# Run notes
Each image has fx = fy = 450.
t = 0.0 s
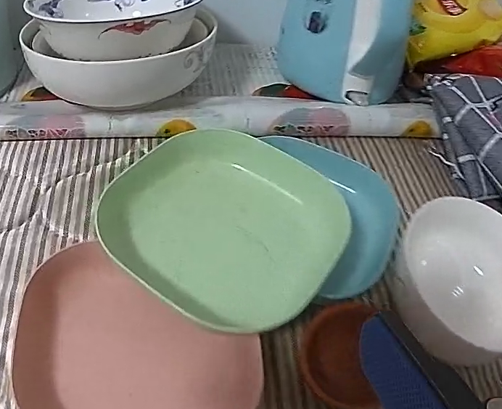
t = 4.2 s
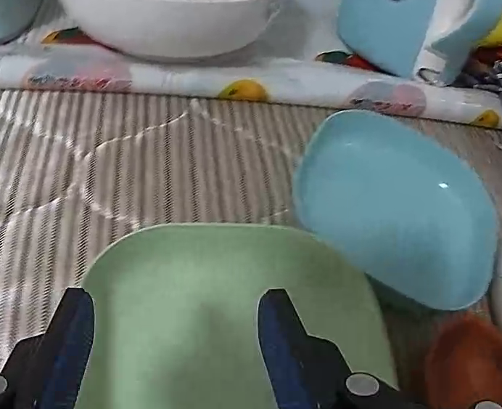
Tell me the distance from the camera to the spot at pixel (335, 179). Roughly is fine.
~299 mm

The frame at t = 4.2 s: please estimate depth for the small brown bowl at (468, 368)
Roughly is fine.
~227 mm

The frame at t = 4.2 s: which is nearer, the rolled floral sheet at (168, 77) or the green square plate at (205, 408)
The green square plate

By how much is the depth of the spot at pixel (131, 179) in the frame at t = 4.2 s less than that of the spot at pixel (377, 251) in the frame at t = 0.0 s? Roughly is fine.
57 mm

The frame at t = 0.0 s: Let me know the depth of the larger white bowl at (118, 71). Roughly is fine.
~339 mm

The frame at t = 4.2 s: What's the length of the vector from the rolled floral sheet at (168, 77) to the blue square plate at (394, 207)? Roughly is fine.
~184 mm

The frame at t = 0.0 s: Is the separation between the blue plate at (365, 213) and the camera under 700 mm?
Yes

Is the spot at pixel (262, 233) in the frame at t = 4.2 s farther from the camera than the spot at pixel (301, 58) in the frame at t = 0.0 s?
No

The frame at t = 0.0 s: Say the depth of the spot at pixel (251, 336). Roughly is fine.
~254 mm

